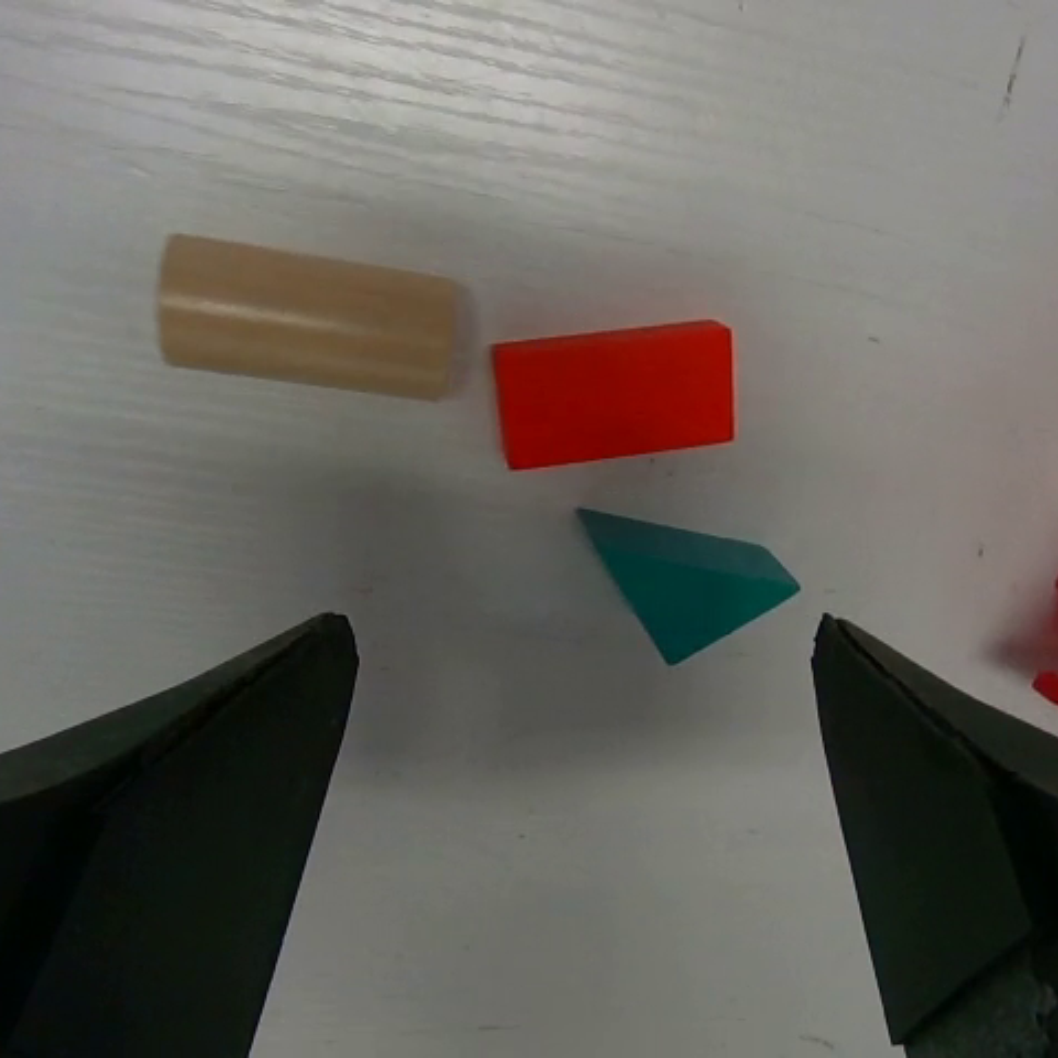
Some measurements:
1. From the camera's viewpoint, would 'go right of the tan cylinder at (307, 316)' be a good hint for finding the teal wedge?
Yes.
2. Dragging the teal wedge to the left in the image: away from the centre or toward the centre?
Toward the centre.
3. Suppose the picture is mirrored top-to-bottom. Is the red block at (618, 393) then to the left or right of the tan cylinder at (307, 316)?
Right.
